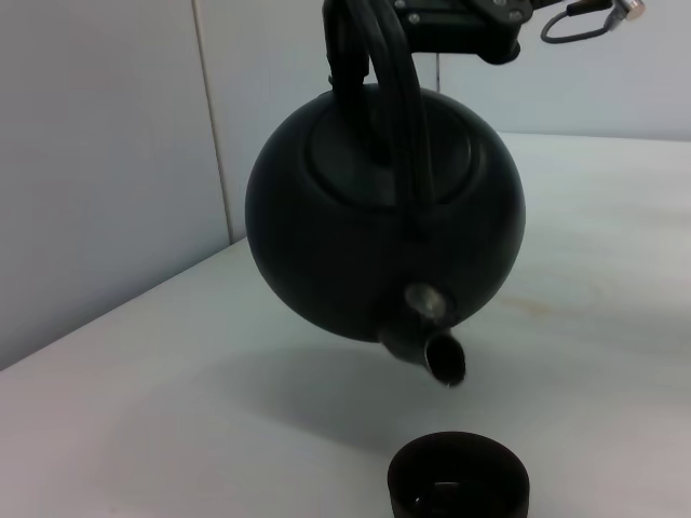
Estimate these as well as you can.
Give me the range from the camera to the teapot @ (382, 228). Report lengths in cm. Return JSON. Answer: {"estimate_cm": 24.3}
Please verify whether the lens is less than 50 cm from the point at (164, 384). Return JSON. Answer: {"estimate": true}
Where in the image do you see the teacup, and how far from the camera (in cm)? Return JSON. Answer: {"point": [459, 481], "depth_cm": 26.5}
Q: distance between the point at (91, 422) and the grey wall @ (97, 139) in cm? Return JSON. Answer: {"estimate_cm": 19.0}
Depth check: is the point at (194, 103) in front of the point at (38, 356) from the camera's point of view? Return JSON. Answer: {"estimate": false}
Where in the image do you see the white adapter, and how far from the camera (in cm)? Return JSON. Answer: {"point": null, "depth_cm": null}
